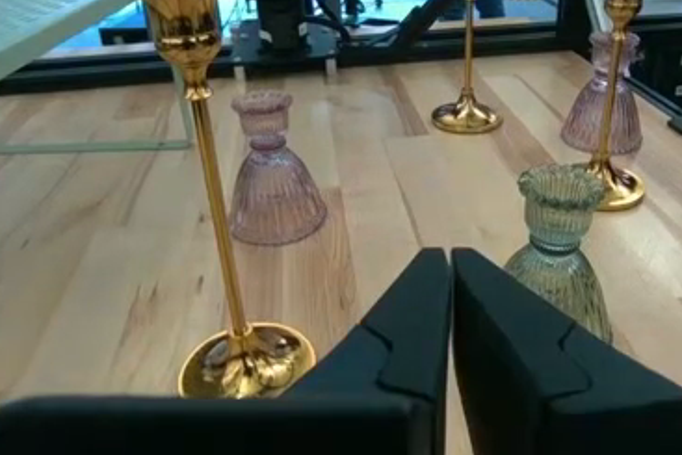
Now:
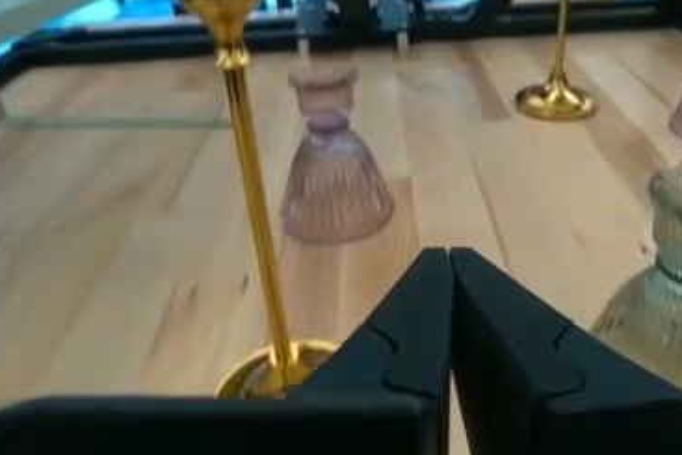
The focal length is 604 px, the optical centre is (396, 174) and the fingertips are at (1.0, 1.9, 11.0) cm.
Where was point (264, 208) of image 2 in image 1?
[224, 215]
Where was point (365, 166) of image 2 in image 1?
[301, 178]
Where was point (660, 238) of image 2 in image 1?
[529, 221]
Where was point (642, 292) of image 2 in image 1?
[522, 265]
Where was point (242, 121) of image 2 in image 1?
[210, 141]
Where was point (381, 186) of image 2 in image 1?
[316, 195]
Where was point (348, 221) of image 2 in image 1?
[287, 226]
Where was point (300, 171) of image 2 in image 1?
[244, 184]
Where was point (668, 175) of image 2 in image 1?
[533, 172]
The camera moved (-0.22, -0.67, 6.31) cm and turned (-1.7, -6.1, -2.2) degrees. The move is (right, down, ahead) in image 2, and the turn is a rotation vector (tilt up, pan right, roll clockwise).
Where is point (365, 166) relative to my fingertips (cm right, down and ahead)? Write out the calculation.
Same point in image 1: (301, 178)
Lens distortion: small
Corrected for the turn = (301, 178) rotated by (1.7, 6.1, 2.2) degrees = (366, 158)
Disparity in y = 158 - 166 = -8 px, too small to triangulate
Depth by eye ≈ 35.9 cm
Right of the camera = (x - centre x) × depth / focal length = (365 - 396) × 35.9 / 604 = -1.8 cm
Down from the camera = (y - centre y) × depth / focal length = (166 - 174) × 35.9 / 604 = -0.5 cm
Offset = (right, down, depth) - fingertips = (-1.8, -0.5, 35.9) - (1.0, 1.9, 11.0) = (-2.8, -2.4, 24.9) cm
Between the fingers? no
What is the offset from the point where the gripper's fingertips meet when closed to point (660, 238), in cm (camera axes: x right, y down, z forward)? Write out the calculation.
Same point in image 1: (529, 221)
Lens distortion: small
Corrected for the turn = (529, 221) rotated by (1.7, 6.1, 2.2) degrees = (596, 211)
Disparity in x = 596 - 660 = -64 px
Pixels from centre = 596 - 396 = 200 px
Depth = (focal length × move right - pixels from centre × move ahead) / disparity = (604 × (-0.22) - 200 × 6.31) / (-64) = (-132.88 - 1262) / (-64) = -1394.88 / (-64) = 21.8 cm
Right of the camera = (x - centre x) × depth / focal length = (660 - 396) × 21.8 / 604 = 9.5 cm
Down from the camera = (y - centre y) × depth / focal length = (238 - 174) × 21.8 / 604 = 2.3 cm
Offset = (right, down, depth) - fingertips = (9.5, 2.3, 21.8) - (1.0, 1.9, 11.0) = (8.5, 0.4, 10.8) cm
Between the fingers? no
